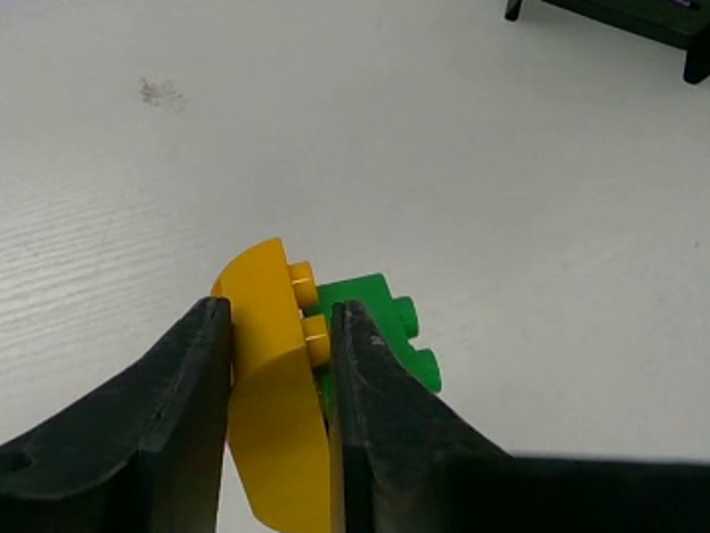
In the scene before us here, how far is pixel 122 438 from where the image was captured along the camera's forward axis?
0.082 m

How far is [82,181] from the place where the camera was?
0.339 m

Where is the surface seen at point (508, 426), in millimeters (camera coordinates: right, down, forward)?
(68, 71, 356)

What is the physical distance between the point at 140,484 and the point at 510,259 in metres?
0.317

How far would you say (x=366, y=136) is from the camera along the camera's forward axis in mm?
369

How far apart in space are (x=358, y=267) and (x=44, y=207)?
0.143 m

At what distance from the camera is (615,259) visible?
0.381 meters

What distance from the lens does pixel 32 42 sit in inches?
13.63

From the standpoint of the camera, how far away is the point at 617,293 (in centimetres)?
37.8

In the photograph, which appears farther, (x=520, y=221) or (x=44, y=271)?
(x=520, y=221)

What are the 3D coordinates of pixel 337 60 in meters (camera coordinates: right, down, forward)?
(-0.009, -0.100, 0.374)

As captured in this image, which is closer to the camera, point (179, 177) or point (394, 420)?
point (394, 420)

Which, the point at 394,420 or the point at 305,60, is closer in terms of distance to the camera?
the point at 394,420

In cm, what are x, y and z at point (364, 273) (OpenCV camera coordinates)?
(0.4, 0.3, 35.6)

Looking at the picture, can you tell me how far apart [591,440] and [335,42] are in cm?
22.1

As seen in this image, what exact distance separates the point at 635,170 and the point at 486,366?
0.127 metres

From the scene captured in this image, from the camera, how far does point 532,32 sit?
397 millimetres

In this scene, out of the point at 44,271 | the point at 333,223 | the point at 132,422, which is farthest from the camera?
the point at 333,223

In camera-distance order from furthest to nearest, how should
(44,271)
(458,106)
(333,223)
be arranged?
(458,106)
(333,223)
(44,271)

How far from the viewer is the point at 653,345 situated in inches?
14.83

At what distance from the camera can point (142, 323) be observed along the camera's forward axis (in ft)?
1.092

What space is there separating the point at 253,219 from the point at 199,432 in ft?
0.841

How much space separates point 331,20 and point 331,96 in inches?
1.58
